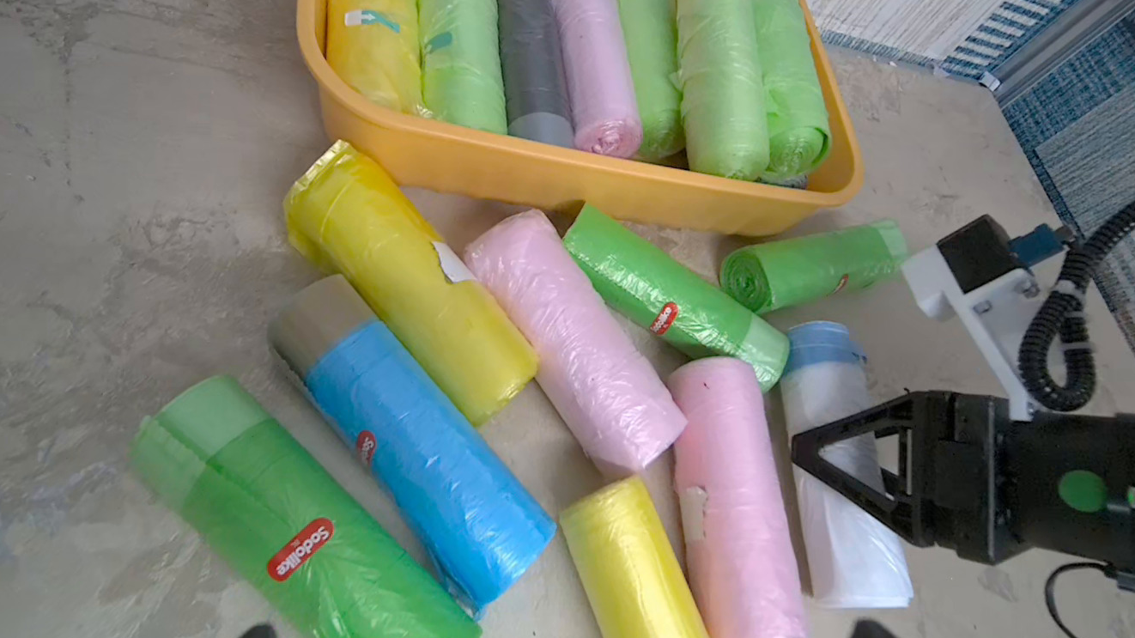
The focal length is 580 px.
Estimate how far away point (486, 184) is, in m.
0.314
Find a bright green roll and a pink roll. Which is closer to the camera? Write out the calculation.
Bright green roll: at (775, 275), depth: about 35.6 cm
Pink roll: at (735, 529), depth: about 27.7 cm
Compare the depths: 27.7 < 35.6
Closer: pink roll
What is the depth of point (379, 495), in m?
0.264
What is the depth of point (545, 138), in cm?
32.1
